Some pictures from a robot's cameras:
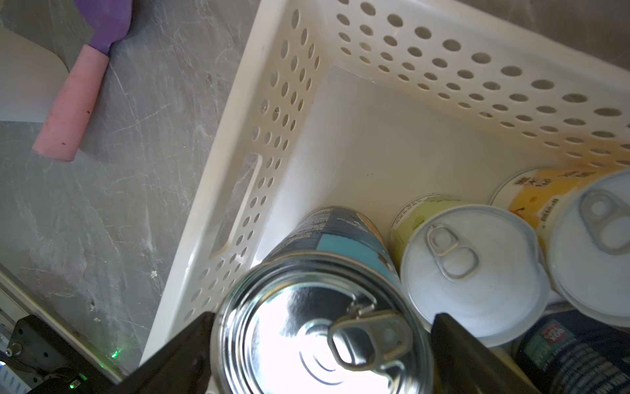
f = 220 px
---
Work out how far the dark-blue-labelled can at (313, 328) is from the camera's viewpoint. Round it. roughly 8 centimeters
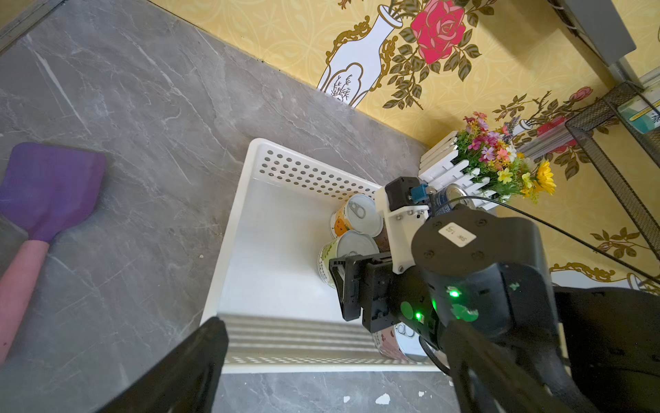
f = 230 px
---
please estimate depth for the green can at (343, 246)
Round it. roughly 34 centimeters
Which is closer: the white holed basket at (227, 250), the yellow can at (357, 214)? the white holed basket
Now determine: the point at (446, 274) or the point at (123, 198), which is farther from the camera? the point at (123, 198)
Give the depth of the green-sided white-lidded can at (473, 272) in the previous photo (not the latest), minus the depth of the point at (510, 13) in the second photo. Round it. -35 centimeters
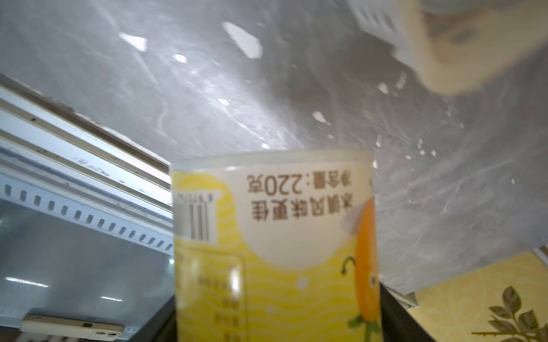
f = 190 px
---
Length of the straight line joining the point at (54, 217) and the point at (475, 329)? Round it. roughly 73 centimeters
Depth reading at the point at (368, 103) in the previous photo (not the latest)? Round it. roughly 65 centimeters
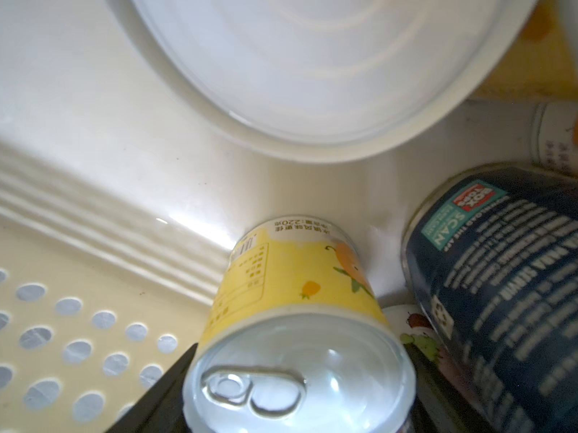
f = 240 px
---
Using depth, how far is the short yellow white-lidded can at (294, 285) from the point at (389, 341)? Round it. roughly 3 centimeters
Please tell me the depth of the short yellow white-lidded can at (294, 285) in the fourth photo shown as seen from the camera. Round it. roughly 7 centimeters
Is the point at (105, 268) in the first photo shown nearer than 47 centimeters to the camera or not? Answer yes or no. yes
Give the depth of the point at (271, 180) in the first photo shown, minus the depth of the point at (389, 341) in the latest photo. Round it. 12 centimeters
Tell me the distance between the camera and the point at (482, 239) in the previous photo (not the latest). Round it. roughly 31 centimeters
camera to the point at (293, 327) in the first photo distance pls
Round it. roughly 8 centimeters
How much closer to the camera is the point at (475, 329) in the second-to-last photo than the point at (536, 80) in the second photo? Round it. 20 centimeters
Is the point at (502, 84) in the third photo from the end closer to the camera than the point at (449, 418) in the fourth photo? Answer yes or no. no
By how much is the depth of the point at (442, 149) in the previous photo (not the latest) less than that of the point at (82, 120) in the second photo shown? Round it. 10 centimeters
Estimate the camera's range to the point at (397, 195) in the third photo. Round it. roughly 24 centimeters
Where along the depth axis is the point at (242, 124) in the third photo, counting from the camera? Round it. roughly 17 centimeters
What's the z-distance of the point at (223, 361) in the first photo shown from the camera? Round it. roughly 8 centimeters
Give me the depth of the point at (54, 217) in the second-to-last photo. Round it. roughly 22 centimeters
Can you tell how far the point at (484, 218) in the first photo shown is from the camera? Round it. roughly 12 centimeters
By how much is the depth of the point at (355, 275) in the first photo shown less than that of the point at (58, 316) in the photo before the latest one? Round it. 33 centimeters
